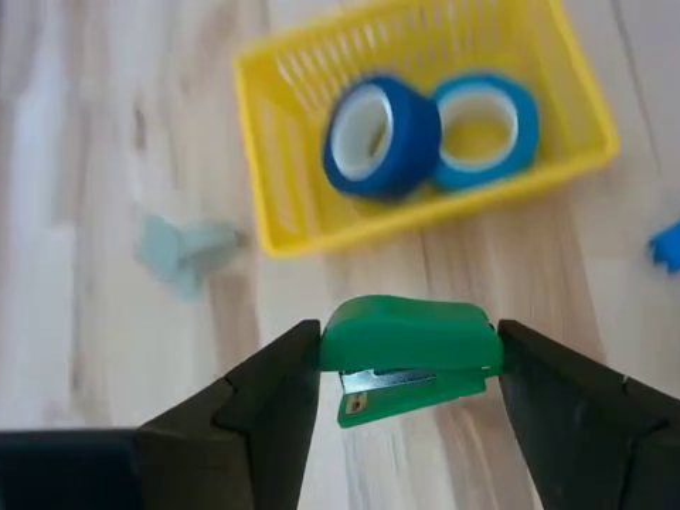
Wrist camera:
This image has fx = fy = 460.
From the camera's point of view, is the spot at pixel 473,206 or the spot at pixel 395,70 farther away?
The spot at pixel 395,70.
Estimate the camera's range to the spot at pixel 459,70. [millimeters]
The spot at pixel 459,70 sits about 253mm away.
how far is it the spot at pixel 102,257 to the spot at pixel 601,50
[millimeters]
Somewhere around 323mm.
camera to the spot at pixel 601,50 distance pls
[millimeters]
235mm.
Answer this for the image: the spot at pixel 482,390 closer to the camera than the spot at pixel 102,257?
Yes.
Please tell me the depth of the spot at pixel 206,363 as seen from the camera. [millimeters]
It's roughly 269mm from the lens.
